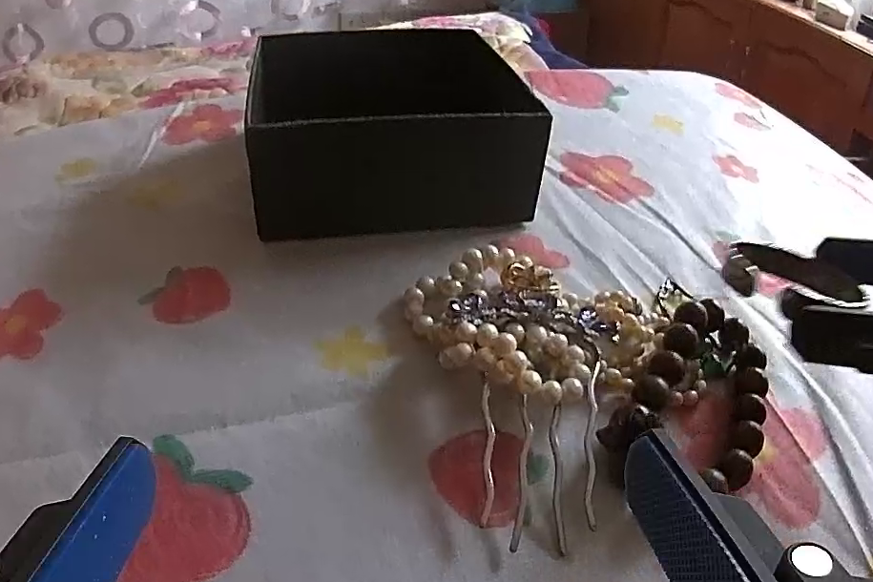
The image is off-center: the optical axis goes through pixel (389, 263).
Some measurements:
<question>Hey, could you tell me where the silver hair comb sits relative to the gripper camera? Give me x, y, z in centimeters, with the axes defined as x right, y down, z forward.</question>
<answer>(5.1, 5.9, 17.0)</answer>
